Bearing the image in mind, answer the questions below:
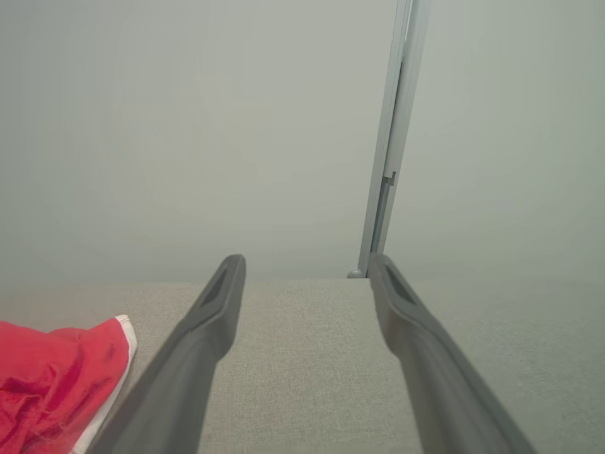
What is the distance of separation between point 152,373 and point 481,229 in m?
0.95

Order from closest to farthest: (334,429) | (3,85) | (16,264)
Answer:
(334,429) < (3,85) < (16,264)

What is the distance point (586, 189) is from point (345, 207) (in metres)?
0.73

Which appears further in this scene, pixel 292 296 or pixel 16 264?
pixel 16 264

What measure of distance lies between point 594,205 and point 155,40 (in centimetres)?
121.2

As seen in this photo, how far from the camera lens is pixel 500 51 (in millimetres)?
692

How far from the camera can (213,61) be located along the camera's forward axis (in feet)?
1.99

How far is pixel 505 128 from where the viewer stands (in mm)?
755

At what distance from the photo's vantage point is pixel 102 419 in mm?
224

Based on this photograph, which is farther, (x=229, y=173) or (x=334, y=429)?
(x=229, y=173)

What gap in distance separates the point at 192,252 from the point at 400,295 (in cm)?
69.4

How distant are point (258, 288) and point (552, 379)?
35.7 cm

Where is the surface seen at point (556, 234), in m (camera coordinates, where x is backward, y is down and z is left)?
(-0.888, 0.021, -0.762)

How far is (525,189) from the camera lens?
822 millimetres

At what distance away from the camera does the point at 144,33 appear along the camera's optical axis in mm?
570

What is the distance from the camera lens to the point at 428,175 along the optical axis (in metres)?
0.77

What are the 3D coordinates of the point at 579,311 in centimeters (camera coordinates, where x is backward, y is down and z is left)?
(-43.1, 12.5, -41.3)

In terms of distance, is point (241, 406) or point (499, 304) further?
point (499, 304)

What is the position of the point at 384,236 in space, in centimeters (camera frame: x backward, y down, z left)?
(-80.8, 2.6, -21.6)

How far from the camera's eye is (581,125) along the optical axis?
0.78m

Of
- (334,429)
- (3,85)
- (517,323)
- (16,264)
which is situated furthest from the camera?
(16,264)

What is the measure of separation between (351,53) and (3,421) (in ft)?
2.38

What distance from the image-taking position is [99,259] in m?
0.69
